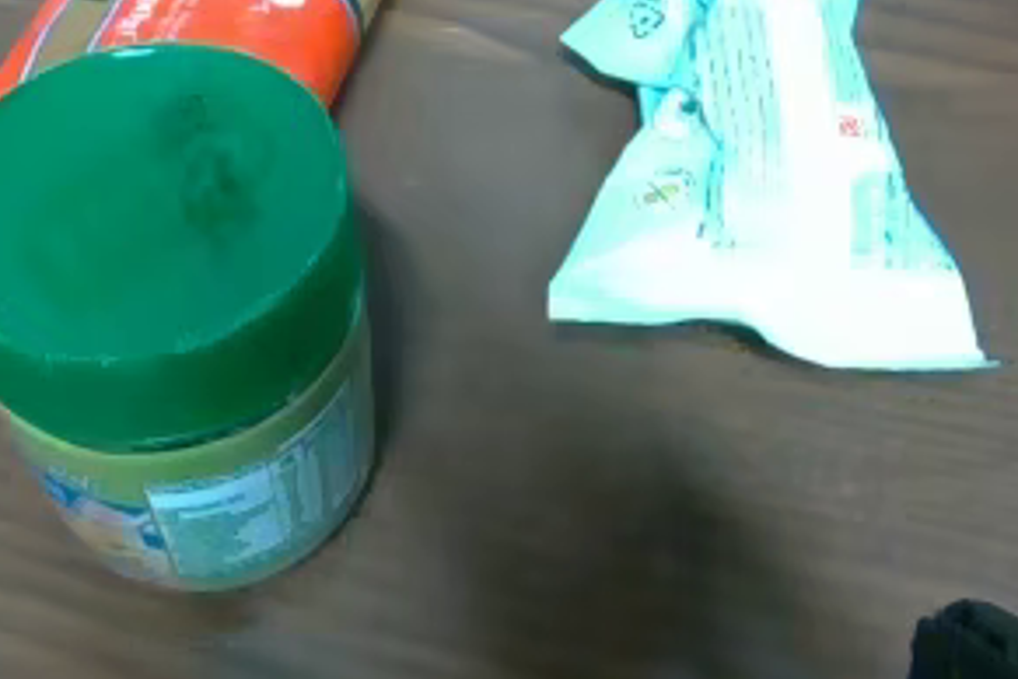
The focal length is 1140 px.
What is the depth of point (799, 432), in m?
0.233
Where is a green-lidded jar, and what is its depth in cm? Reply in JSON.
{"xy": [141, 208], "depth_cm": 17.1}
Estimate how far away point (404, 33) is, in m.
0.317
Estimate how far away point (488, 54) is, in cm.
30.9
